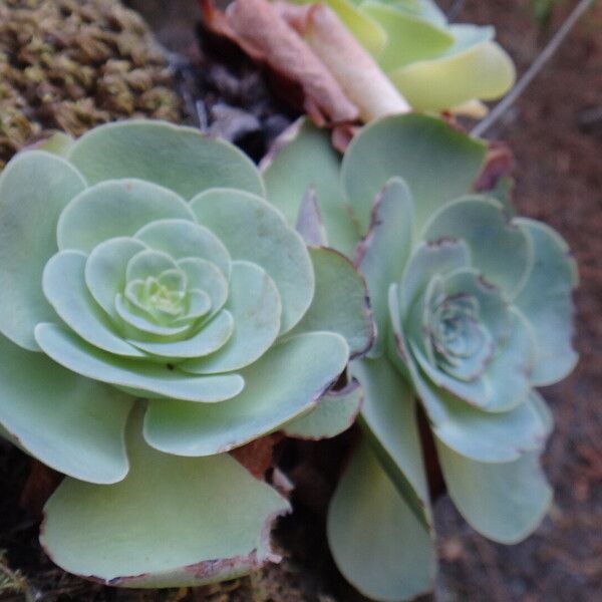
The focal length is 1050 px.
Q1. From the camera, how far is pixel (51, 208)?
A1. 25.5 cm.

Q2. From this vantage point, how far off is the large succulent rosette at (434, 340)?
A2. I'd estimate 30.7 cm.

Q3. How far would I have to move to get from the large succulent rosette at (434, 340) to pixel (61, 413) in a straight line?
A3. approx 11.4 cm

